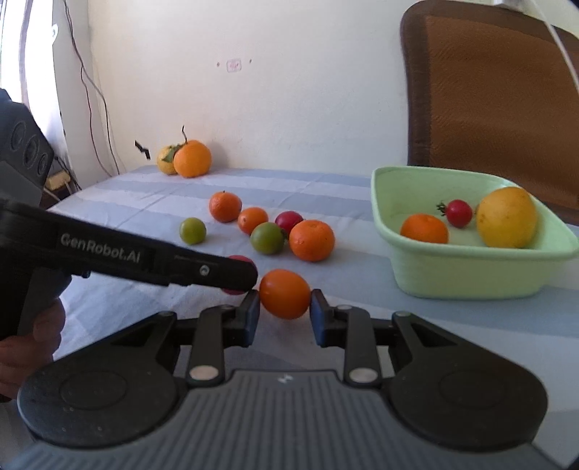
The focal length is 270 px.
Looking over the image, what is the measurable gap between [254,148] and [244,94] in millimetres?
116

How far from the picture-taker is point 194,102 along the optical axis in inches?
21.14

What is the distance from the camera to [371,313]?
16.8 centimetres

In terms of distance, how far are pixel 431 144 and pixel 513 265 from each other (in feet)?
0.997

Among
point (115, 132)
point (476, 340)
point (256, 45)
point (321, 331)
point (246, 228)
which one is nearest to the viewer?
point (321, 331)

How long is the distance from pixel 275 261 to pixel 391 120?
319 millimetres

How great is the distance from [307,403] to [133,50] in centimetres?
81.9

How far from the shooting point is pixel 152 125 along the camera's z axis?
0.628 meters

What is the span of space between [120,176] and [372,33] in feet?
2.239

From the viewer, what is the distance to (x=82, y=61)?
0.565m

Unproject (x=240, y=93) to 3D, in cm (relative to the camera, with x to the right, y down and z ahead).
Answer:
(-8.5, -27.7, 48.2)

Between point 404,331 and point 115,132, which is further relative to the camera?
point 115,132

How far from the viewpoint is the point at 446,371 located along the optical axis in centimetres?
4.9

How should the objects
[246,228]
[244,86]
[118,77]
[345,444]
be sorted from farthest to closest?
[118,77] → [244,86] → [246,228] → [345,444]

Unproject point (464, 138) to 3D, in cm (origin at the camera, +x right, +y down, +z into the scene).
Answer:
(27.9, -14.5, 32.9)

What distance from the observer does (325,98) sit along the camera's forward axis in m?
0.419

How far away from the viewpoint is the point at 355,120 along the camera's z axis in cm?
41.7

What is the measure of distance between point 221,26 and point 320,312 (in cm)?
55.9

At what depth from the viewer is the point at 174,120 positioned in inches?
23.08

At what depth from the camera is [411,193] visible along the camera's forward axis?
0.274 m

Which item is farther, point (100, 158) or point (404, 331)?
point (100, 158)

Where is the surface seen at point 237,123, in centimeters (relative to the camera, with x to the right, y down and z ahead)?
(-9.4, -22.6, 51.9)

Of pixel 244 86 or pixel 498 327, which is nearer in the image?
pixel 498 327
